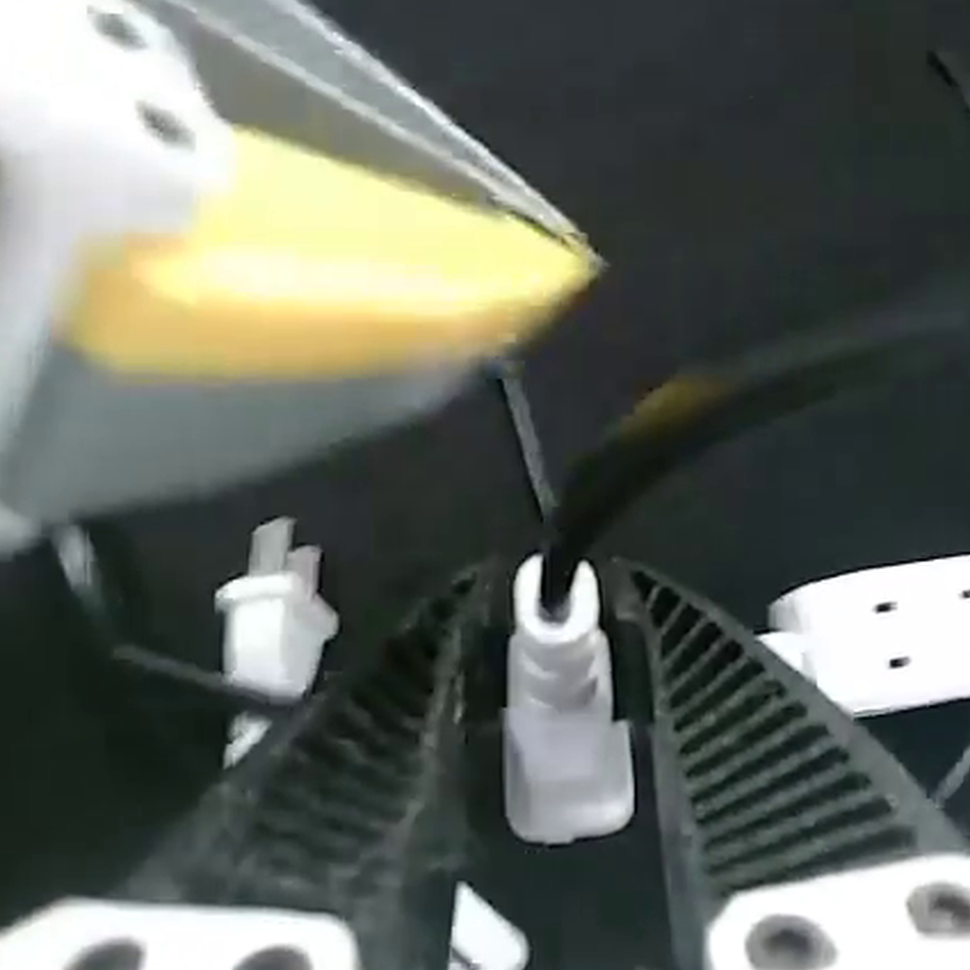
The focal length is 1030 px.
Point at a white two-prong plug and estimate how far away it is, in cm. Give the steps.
Location: (567, 740)
Endpoints: (507, 699), (612, 699)
Span in the image = 612 − 507 = 105 px
True span ≈ 1.2 cm
Distance from the camera = focal length × true span / span in the image = 1030 × 1.2 / 105 = 11.8 cm
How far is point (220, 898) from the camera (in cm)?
7.7
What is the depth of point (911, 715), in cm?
23.4
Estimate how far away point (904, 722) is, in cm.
23.3
